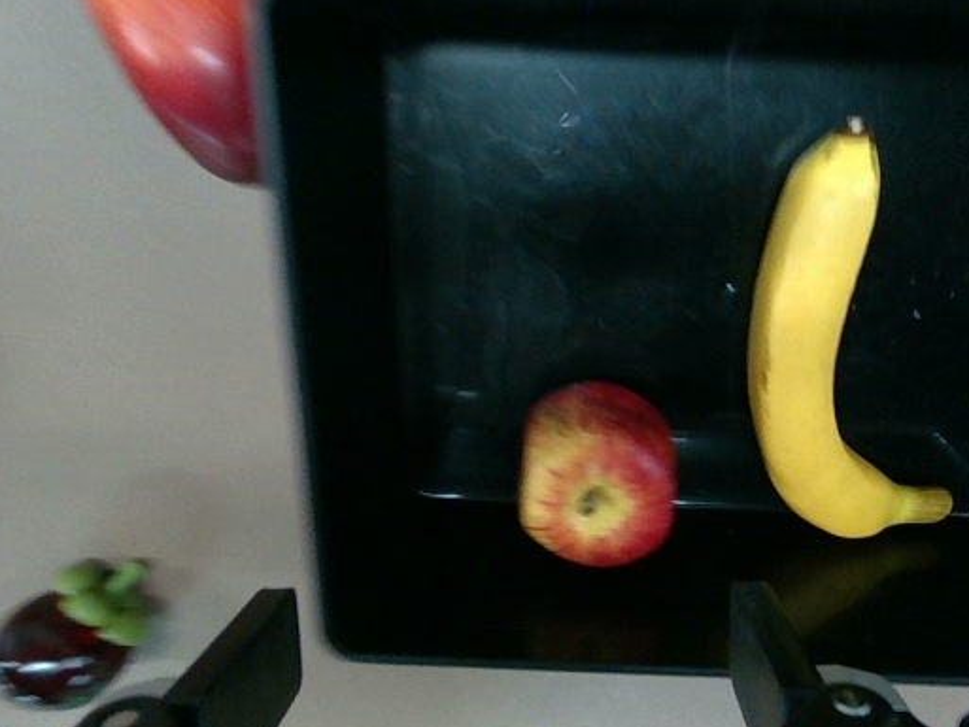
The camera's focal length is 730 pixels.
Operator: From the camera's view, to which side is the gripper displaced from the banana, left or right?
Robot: Left.
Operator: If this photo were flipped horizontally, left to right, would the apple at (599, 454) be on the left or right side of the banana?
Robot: Right.
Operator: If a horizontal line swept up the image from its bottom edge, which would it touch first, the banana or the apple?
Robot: The apple.
